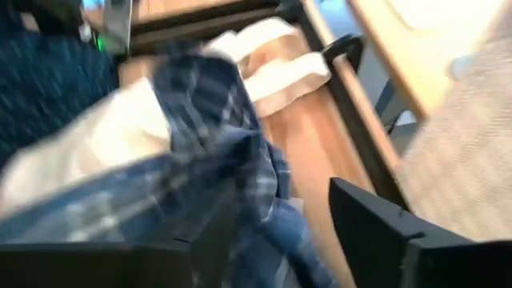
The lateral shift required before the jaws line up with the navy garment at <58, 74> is 27.4 cm to the left.
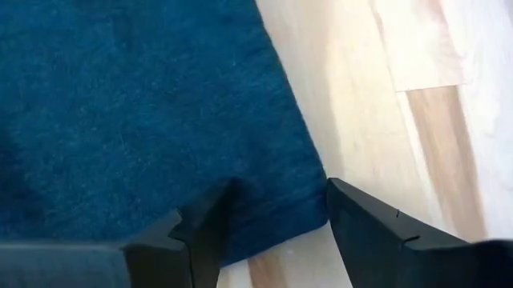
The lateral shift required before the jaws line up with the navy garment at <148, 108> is 5.6 cm to the left.
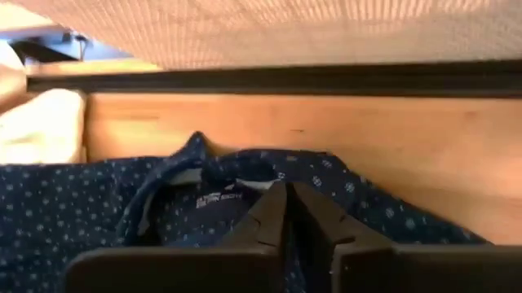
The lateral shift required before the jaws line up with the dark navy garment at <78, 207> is 20.5 cm to the left.
